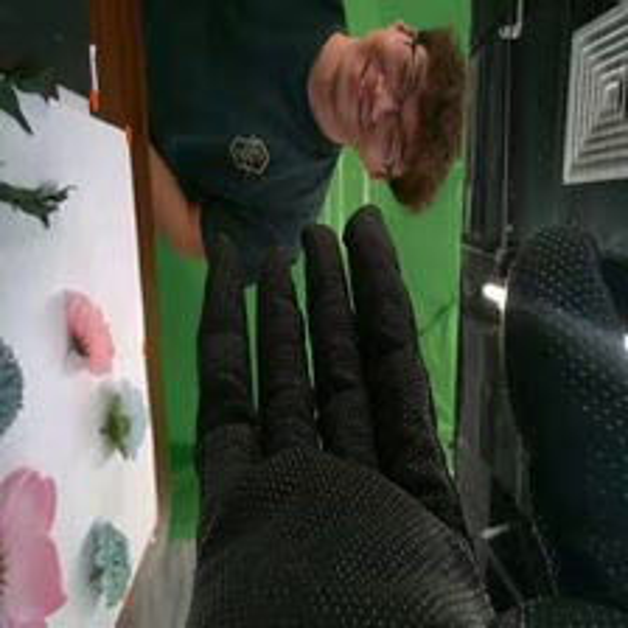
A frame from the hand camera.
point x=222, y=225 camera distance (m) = 0.6
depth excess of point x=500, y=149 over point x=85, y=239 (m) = 2.1
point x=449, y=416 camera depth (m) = 1.6
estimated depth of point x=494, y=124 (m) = 2.4
